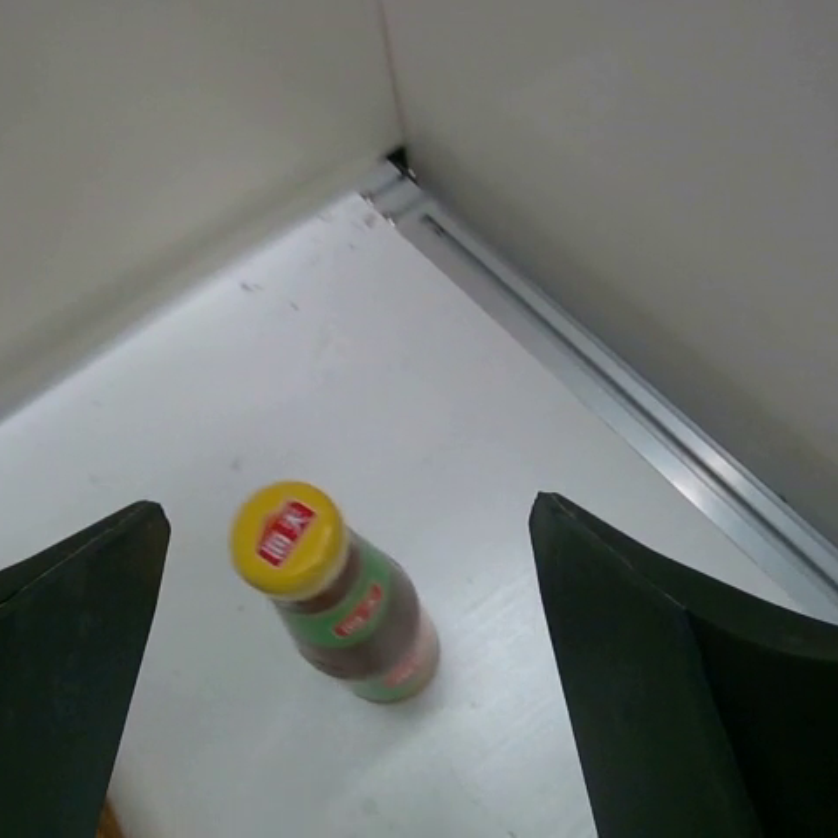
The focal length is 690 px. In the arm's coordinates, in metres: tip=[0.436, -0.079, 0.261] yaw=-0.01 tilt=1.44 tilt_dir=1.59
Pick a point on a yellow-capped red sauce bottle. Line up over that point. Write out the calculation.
Yellow-capped red sauce bottle: at (353, 615)
Spot straight below the gripper: (461, 704)
Error right in the picture ≈ -0.019 m
Error up in the picture ≈ 0.003 m
Picture right, in the arm's axes = (cos(yaw), sin(yaw)) = (cos(-0.01), sin(-0.01)) = (1.000, -0.010)
Picture up, in the arm's axes = (-sin(yaw), cos(yaw)) = (0.010, 1.000)
Move = error right × picture right + error up × picture up = -0.019 × (1.000, -0.010) + 0.003 × (0.010, 1.000) = (-0.019, 0.003) m
Target = tip + move = (0.436, -0.079) + (-0.019, 0.003) = (0.417, -0.076) m
Distance to move = √((-0.019)² + 0.003²) = 0.019 m
Lined up to begin with (within 0.02 m)? 0.019 < 0.02, so yes
